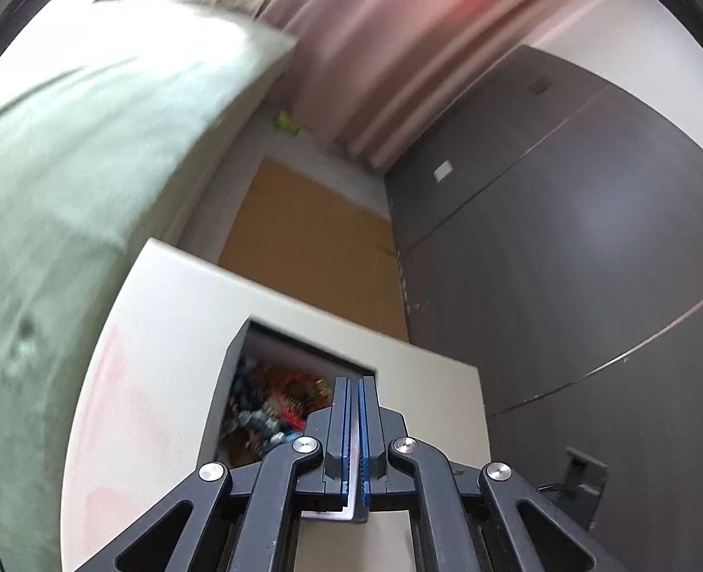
Is the spot at (x=138, y=282) set back farther from the camera than the box located at (x=233, y=373)? (yes/no)
Answer 'can't see it' if you can't see it.

Yes

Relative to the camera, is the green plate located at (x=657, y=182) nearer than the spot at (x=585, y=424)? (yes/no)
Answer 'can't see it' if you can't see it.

can't see it

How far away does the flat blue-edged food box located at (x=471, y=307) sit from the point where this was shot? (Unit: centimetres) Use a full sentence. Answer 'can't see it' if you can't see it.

can't see it

Find the depth of the spot at (x=584, y=217). (Unit: centimetres) Use a full sentence.

The distance between the lens and the spot at (x=584, y=217) is 63 cm.

